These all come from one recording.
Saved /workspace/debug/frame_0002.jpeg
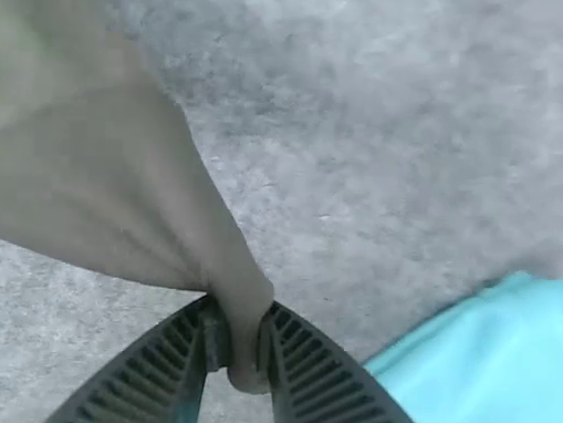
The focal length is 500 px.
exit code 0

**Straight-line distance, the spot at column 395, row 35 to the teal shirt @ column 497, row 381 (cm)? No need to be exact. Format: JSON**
{"value_cm": 20}

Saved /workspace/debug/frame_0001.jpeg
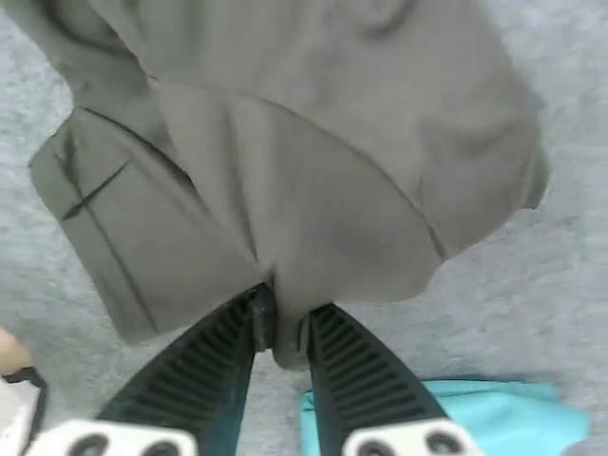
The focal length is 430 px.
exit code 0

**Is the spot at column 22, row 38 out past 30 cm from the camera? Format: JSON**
{"value": false}

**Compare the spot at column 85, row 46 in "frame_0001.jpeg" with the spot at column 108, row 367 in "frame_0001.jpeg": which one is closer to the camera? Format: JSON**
{"value": "spot at column 85, row 46 in \"frame_0001.jpeg\""}

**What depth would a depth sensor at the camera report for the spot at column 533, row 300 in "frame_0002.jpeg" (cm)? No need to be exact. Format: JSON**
{"value_cm": 27}

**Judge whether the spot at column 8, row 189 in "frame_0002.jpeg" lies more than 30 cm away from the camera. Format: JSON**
{"value": false}

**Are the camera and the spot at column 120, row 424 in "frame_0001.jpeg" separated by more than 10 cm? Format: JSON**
{"value": false}

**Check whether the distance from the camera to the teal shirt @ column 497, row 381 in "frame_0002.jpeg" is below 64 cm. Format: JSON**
{"value": true}

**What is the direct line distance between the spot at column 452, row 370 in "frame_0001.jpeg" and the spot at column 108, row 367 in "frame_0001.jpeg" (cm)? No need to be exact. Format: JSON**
{"value_cm": 21}

